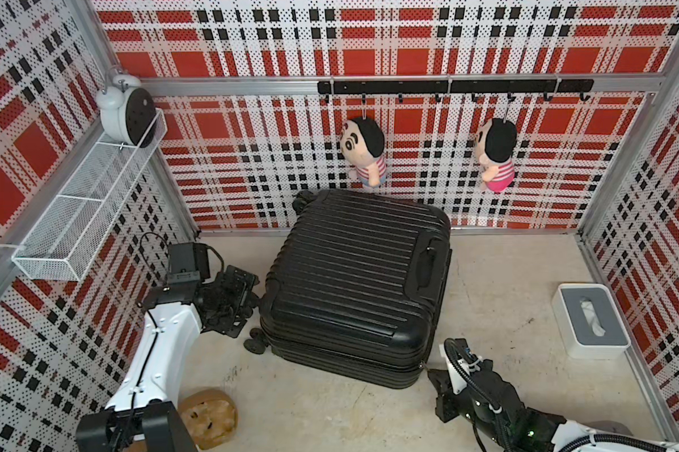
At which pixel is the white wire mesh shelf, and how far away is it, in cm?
(67, 238), 70.5 cm
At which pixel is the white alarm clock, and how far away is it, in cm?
(128, 110), 79.5 cm
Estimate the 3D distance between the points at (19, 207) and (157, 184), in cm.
43.5
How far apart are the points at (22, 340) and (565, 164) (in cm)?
123.9
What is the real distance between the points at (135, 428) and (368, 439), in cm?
50.9
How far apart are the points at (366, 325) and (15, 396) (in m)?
0.578
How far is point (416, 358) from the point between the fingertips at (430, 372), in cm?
4.3
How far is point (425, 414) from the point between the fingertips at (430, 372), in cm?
11.5
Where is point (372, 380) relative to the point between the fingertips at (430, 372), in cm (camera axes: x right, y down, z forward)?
-11.5, 3.3, 6.7
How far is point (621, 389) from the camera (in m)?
0.919
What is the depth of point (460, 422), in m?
0.877
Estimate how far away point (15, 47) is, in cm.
66.6
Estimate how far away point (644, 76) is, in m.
0.912
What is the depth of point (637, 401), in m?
0.920
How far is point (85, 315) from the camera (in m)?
0.824
